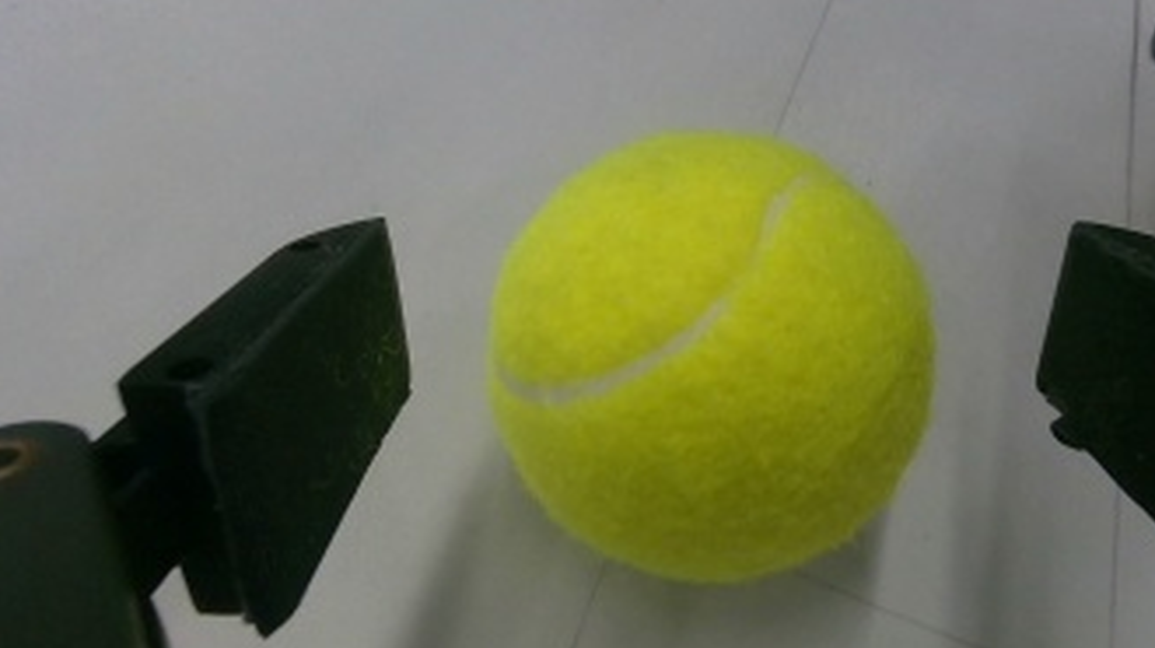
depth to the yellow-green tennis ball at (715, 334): 9 centimetres.
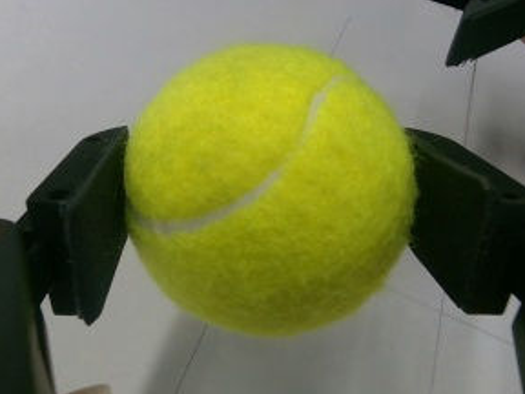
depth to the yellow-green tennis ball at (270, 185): 6 centimetres.
